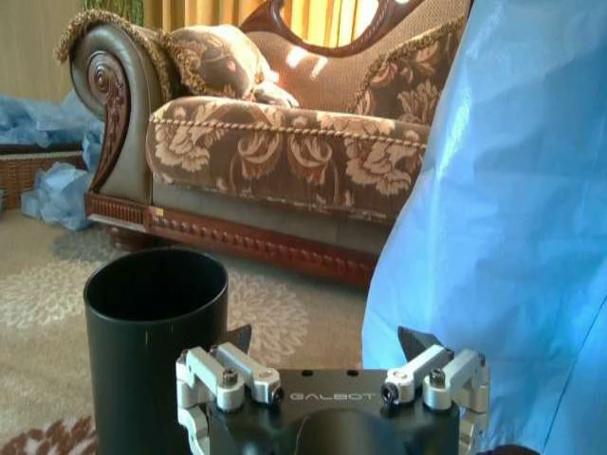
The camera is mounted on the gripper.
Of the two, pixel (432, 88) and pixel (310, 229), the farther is pixel (432, 88).
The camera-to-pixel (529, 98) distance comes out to 0.194m.
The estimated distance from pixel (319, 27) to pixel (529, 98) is 2.379m.
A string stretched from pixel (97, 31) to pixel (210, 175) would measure 0.532m.
